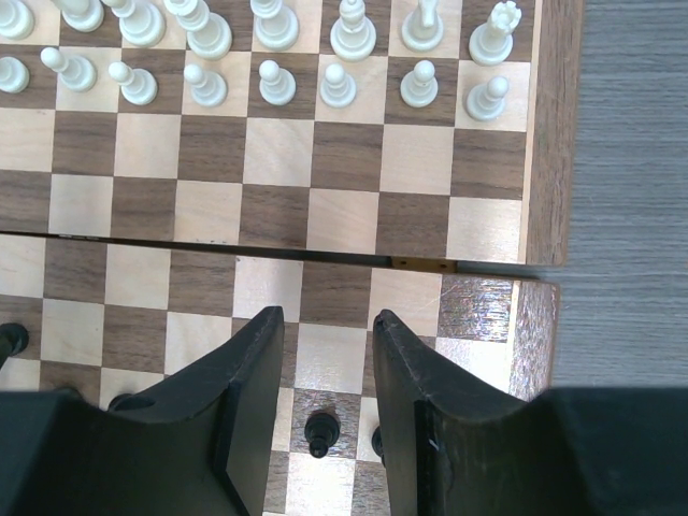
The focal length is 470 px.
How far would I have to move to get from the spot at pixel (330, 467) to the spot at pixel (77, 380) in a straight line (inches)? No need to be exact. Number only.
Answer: 5
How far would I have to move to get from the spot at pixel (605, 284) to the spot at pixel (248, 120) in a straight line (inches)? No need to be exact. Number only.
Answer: 7
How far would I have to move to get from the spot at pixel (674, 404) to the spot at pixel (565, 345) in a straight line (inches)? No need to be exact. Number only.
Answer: 8
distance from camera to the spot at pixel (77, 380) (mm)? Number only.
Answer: 214
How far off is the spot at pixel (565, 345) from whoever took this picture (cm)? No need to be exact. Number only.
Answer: 23
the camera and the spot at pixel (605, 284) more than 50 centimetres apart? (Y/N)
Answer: N.
